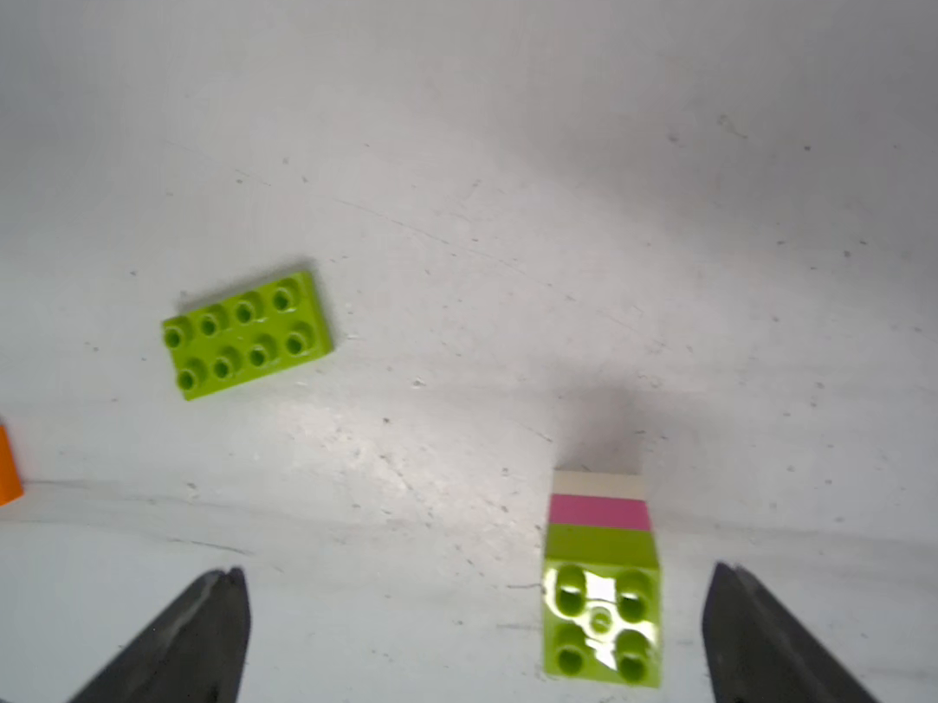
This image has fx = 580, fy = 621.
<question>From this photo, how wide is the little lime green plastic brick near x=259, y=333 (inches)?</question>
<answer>Approx. 1.2 in.</answer>
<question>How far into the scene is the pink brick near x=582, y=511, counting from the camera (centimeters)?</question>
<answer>Approx. 18.1 cm.</answer>
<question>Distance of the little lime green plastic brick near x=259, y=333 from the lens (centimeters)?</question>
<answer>Approx. 22.2 cm.</answer>
